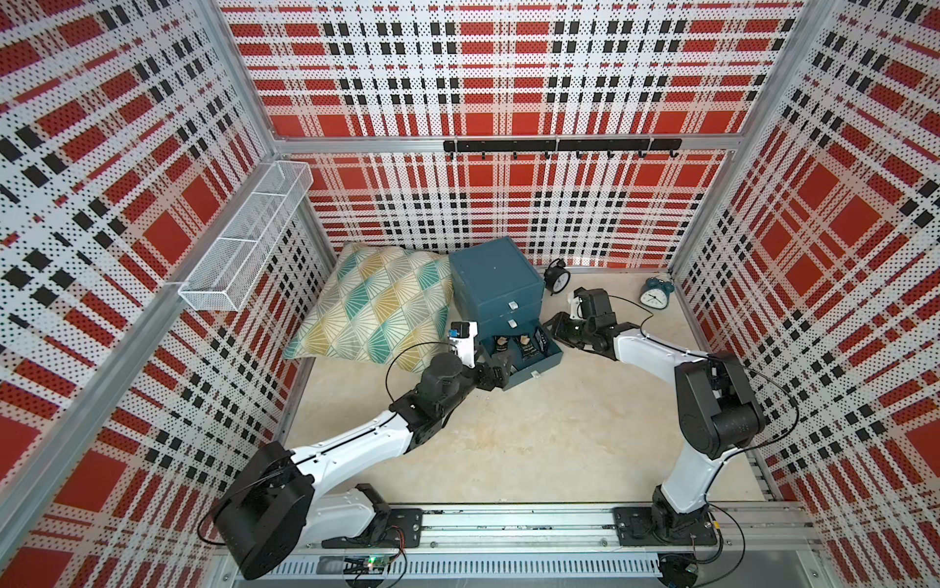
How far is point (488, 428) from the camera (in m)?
0.889
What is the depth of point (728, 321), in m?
1.013
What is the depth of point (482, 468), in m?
0.837
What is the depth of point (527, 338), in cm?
103.4
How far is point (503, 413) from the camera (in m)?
0.921
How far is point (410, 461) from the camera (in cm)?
84.5
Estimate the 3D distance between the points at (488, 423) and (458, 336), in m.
0.309
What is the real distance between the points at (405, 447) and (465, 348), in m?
0.210
